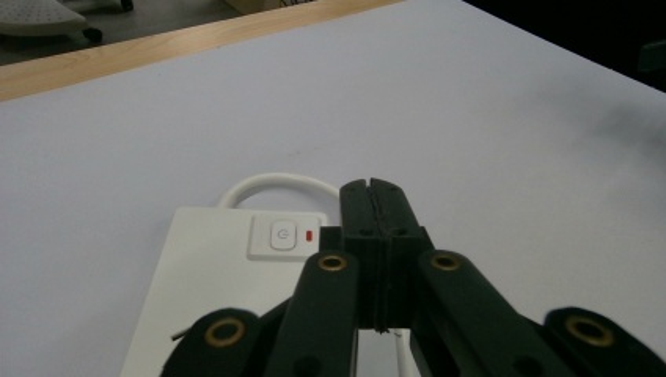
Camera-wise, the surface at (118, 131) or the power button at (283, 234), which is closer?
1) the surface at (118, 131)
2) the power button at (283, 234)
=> 2) the power button at (283, 234)
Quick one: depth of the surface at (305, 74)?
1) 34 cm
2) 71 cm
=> 1) 34 cm
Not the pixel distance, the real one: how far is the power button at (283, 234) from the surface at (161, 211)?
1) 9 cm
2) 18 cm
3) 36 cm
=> 1) 9 cm
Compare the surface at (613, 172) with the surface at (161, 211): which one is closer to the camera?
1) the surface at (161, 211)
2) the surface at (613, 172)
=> 1) the surface at (161, 211)
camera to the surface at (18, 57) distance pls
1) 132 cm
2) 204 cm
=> 1) 132 cm
